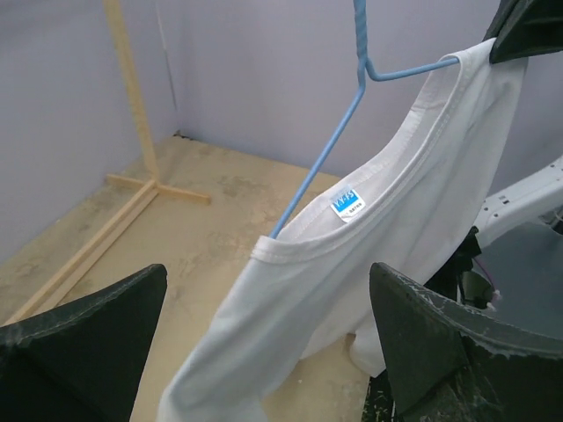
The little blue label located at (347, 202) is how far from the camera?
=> 26.4 centimeters
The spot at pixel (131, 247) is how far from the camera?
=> 69.1 centimeters
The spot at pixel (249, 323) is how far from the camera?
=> 21.4 centimeters
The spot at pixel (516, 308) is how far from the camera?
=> 61.2 centimeters
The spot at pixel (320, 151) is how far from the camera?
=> 92.5 centimeters
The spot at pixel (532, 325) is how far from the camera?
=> 58.7 centimeters
